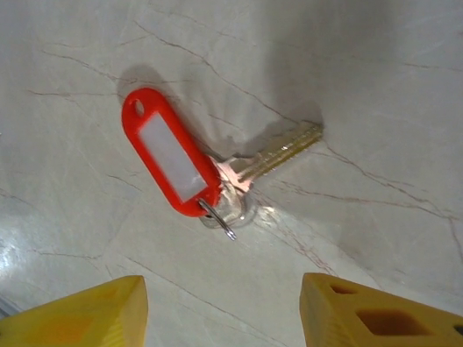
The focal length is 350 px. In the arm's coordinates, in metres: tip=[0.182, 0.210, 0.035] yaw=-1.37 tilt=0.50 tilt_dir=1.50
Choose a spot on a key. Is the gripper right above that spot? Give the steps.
Key: at (239, 172)
Going straight down, the gripper lands at: (259, 245)
Error right in the image ≈ -0.006 m
Error up in the image ≈ 0.026 m
Image right, in the arm's axes = (cos(yaw), sin(yaw)) = (cos(-1.37), sin(-1.37)) = (0.199, -0.980)
Image up, in the arm's axes = (-sin(yaw), cos(yaw)) = (0.980, 0.199)
Move = error right * image right + error up * image up = -0.006 * (0.199, -0.980) + 0.026 * (0.980, 0.199) = (0.024, 0.011) m
Goal = tip + move = (0.182, 0.210) + (0.024, 0.011) = (0.206, 0.221) m
Distance to move = sqrt(0.024^2 + 0.011^2) = 0.026 m
Lined up (within 0.02 m)? 0.026 >= 0.02, so no
